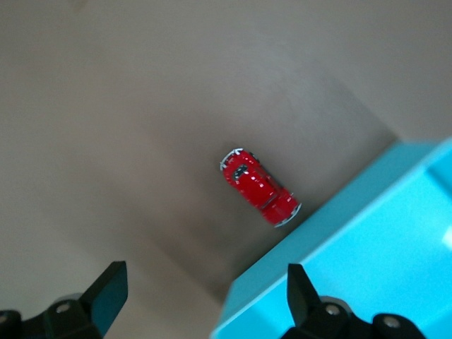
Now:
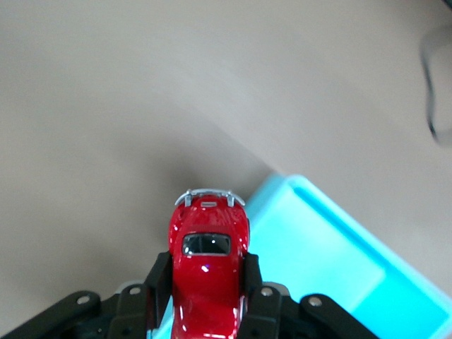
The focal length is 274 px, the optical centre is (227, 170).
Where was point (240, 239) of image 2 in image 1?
moved
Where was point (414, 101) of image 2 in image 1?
out of view
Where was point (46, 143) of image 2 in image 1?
[171, 87]
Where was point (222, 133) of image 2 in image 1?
[351, 96]
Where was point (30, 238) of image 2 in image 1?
[143, 178]
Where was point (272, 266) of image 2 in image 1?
[377, 245]
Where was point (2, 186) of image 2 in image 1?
[126, 124]
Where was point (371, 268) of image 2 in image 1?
out of view
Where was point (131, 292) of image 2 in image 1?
on the gripper
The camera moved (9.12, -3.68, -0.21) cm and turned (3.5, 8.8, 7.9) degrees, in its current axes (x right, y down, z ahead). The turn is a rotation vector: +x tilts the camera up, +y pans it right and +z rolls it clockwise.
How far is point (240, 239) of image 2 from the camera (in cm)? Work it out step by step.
Match in image 1: it moved, so can't triangulate
Estimated depth ≈ 14.9 cm
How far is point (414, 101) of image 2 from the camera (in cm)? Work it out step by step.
Match in image 1: out of view, so can't triangulate
Estimated depth ≈ 35.4 cm
